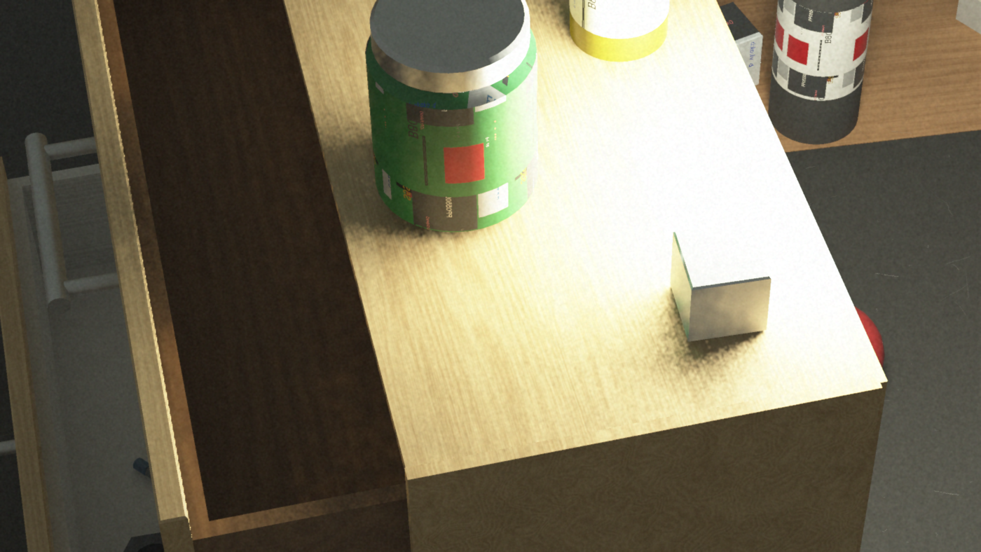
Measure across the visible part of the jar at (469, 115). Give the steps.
True size ≈ 7.2 cm
Endpoints: (370, 116), (536, 115)
Size in pixels = sqrt((536 - 370)^2 + (116 - 115)^2) = 166 px
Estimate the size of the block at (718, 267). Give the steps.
True size ≈ 4.6 cm
Endpoints: (712, 226), (728, 334)
Size in pixels = sqrt((728 - 712)^2 + (334 - 226)^2) = 109 px
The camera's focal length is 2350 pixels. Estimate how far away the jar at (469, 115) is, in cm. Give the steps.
Distance from the camera = focal length * true size / size in pixels = 2350 * 7.2 / 166 = 101.9 cm
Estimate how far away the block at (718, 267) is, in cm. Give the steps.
Distance from the camera = focal length * true size / size in pixels = 2350 * 4.6 / 109 = 99.2 cm
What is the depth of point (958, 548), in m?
1.331
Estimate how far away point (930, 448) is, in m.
1.380
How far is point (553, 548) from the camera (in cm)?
100.9
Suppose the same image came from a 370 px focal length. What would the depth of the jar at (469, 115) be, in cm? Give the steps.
Distance from the camera = focal length * true size / size in pixels = 370 * 7.2 / 166 = 16.0 cm
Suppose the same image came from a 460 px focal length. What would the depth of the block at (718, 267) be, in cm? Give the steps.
Distance from the camera = focal length * true size / size in pixels = 460 * 4.6 / 109 = 19.4 cm
